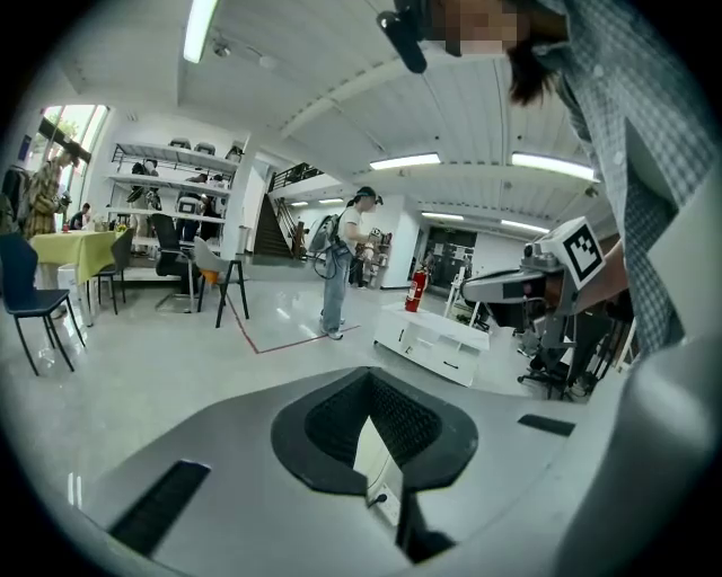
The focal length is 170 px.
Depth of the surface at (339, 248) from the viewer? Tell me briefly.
Maybe 1.60 metres.

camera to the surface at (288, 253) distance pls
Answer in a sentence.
That's 5.68 metres.

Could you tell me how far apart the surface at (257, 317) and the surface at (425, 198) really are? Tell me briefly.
About 5.08 metres apart.

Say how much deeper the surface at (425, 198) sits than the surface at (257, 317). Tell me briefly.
Roughly 2.83 metres.

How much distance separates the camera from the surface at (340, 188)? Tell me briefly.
About 4.72 metres.

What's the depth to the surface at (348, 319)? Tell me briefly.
Estimated at 2.31 metres.

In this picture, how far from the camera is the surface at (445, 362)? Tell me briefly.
1.31 metres from the camera.

